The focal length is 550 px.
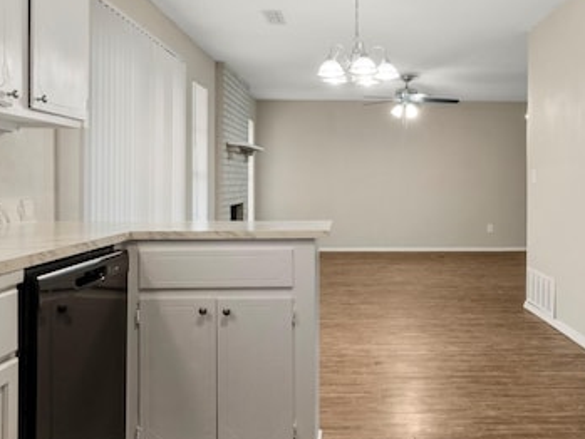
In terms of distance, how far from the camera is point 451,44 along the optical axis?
530cm

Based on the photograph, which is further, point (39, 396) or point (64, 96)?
point (64, 96)

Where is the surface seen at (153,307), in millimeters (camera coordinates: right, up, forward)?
(-512, -325, 2195)

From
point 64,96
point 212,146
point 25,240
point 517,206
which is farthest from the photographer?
point 517,206

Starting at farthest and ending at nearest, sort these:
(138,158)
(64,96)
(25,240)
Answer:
(138,158), (64,96), (25,240)

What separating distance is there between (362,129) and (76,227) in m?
7.20

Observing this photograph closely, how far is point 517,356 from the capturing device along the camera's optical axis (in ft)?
11.4

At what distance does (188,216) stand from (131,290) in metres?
3.35

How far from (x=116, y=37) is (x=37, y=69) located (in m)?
1.77

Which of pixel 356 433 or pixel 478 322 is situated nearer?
pixel 356 433

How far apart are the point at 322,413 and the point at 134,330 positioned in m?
1.07

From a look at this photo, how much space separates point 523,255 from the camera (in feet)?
27.6

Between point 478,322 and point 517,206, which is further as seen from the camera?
point 517,206

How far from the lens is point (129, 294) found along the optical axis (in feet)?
7.21

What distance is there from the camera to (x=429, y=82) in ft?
24.3

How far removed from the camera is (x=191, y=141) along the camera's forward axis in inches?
217

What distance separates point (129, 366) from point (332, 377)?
140 centimetres

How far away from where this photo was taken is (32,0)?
6.71 ft

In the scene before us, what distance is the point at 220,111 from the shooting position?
21.2ft

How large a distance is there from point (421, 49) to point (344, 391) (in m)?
3.82

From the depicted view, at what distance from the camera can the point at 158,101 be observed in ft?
15.0

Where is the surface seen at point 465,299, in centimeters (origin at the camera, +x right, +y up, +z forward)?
(172, -79, 535)

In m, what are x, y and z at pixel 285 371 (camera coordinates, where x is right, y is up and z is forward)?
(-0.02, -0.58, 2.18)
